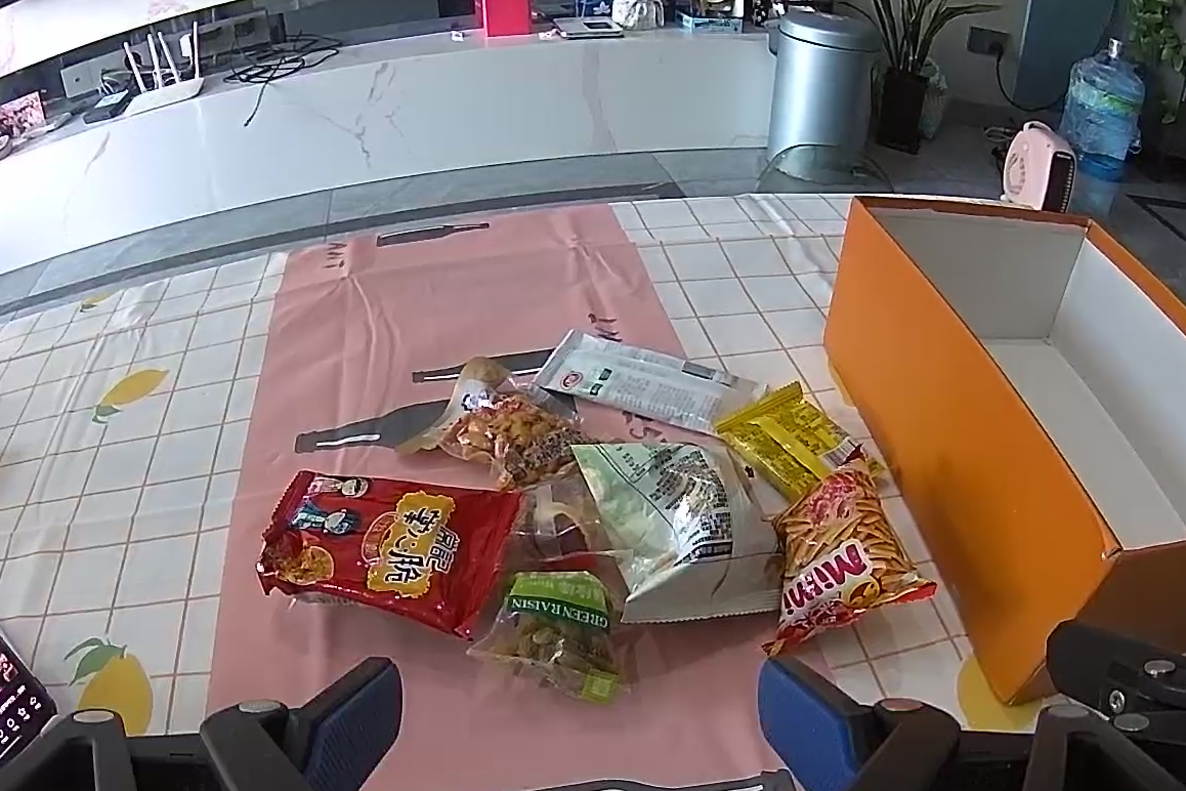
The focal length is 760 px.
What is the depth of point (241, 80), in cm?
154.4
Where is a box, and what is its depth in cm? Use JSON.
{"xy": [1170, 494], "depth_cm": 42.3}
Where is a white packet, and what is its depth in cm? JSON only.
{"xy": [680, 392], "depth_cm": 47.9}
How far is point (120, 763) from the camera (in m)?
0.074
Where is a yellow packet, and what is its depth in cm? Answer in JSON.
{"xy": [789, 439], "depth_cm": 44.2}
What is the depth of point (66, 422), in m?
0.496
